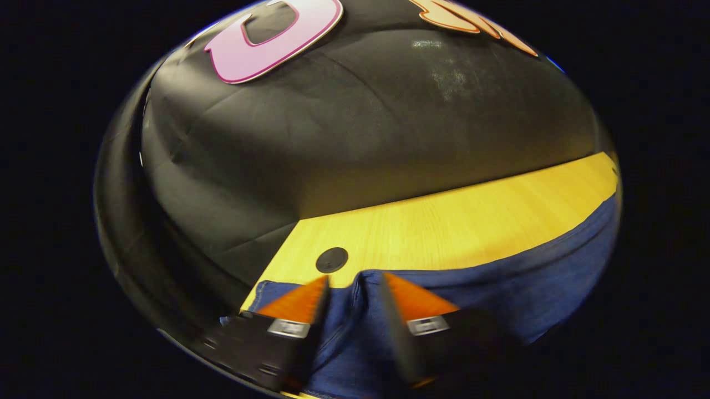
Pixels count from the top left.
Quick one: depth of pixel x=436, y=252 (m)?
0.191
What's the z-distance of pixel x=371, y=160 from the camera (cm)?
26.9
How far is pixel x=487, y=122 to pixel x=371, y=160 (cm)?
20.8
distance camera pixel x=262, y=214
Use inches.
14.5
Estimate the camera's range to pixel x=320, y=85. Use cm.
20.0
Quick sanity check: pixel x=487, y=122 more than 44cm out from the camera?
no
